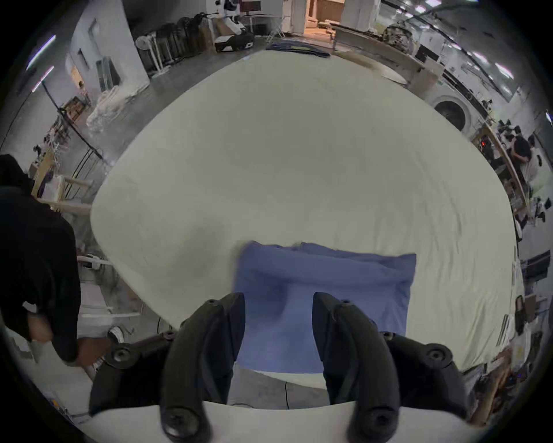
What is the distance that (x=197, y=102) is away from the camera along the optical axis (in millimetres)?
294

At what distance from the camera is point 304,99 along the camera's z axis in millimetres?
310

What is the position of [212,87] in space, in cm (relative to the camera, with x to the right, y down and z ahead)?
(-16.4, -34.1, 30.5)

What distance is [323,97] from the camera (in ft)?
1.031

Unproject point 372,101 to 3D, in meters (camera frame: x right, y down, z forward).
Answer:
(0.268, -0.337, 0.327)

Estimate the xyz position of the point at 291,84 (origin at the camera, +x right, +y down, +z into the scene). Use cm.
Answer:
(3.6, -33.9, 31.3)

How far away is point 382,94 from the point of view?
357mm

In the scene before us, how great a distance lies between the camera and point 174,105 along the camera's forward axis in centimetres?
29.1

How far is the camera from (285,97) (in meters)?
0.308

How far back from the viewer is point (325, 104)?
1.023ft

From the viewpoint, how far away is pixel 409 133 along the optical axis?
0.328 m

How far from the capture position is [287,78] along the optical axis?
31.9 centimetres
